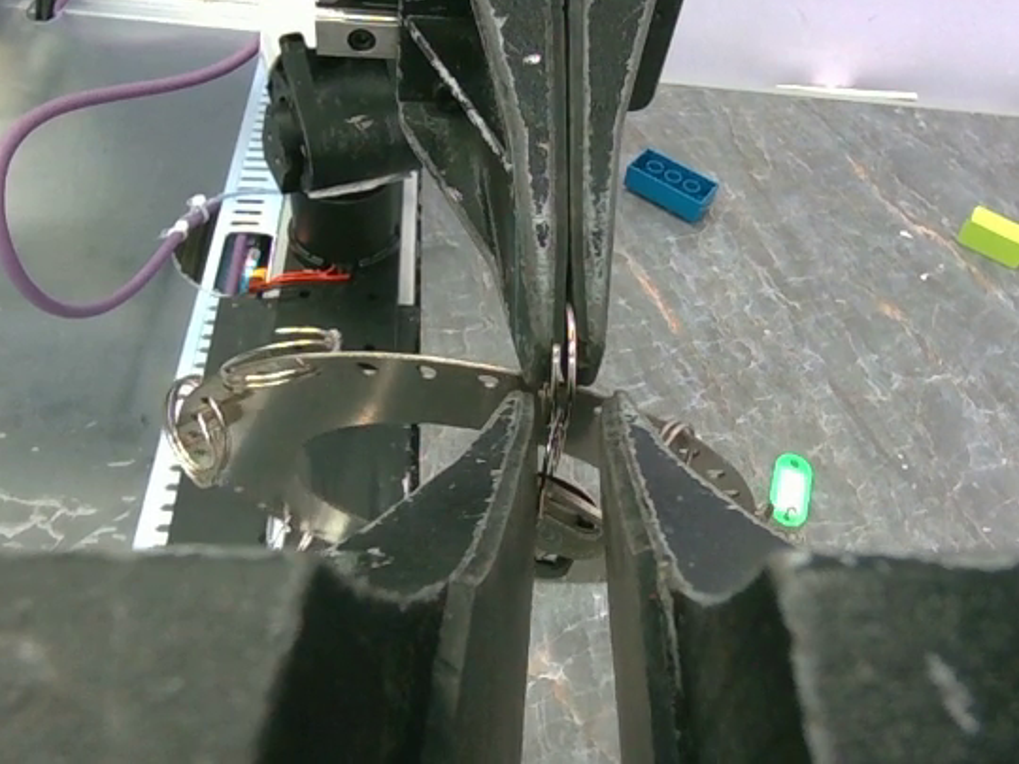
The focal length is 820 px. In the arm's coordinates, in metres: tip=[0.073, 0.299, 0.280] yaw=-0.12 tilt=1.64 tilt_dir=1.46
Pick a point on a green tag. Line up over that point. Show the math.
Green tag: at (789, 489)
Where the gripper would land: (568, 405)
Error right in the picture ≈ 0.171 m
Error up in the picture ≈ 0.156 m (measured parallel to the ground, though from here the point appears below the landing spot)
Picture right, in the arm's axes = (cos(yaw), sin(yaw)) = (cos(-0.12), sin(-0.12)) = (0.993, -0.120)
Picture up, in the arm's axes = (-sin(yaw), cos(yaw)) = (0.120, 0.993)
Move = error right · picture right + error up · picture up = 0.171 · (0.993, -0.120) + 0.156 · (0.120, 0.993) = (0.189, 0.134) m
Target = tip + move = (0.073, 0.299) + (0.189, 0.134) = (0.262, 0.433) m
Length of the move = √(0.189² + 0.134²) = 0.232 m
Lined up to begin with (within 0.02 m)? 0.232 ≥ 0.02, so no
